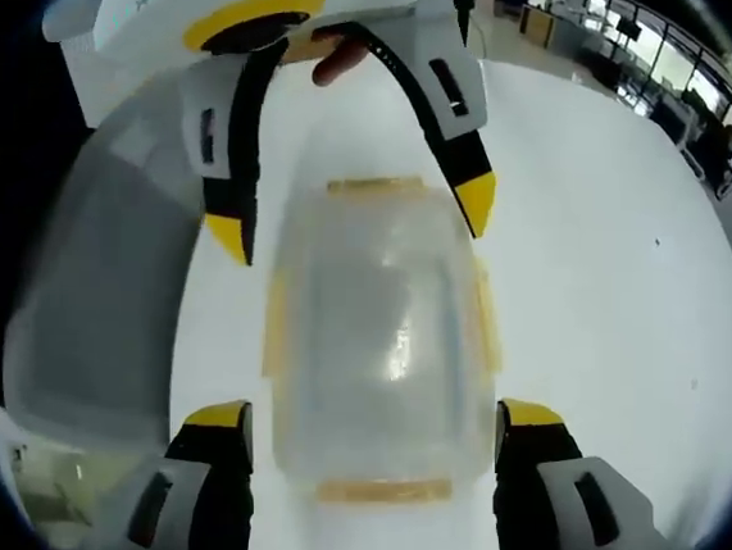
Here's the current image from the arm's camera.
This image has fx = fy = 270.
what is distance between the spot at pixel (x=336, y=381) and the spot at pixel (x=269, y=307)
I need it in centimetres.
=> about 8.4 centimetres
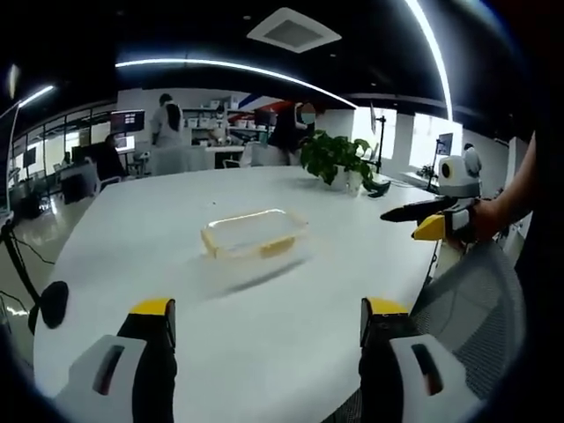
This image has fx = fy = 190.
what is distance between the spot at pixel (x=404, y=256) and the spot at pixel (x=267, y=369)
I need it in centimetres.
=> about 41.3 centimetres
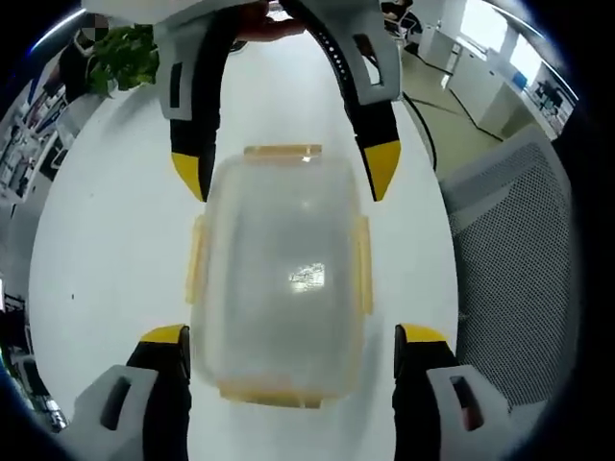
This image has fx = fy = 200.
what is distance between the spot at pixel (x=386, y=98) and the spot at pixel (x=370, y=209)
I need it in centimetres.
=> about 14.8 centimetres
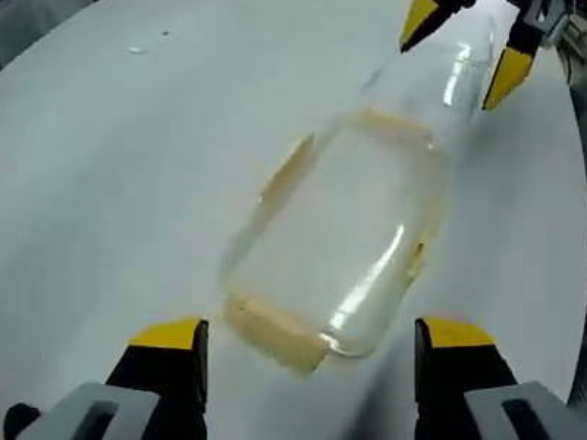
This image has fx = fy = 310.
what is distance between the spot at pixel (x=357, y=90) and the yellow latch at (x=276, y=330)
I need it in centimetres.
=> about 23.3 centimetres
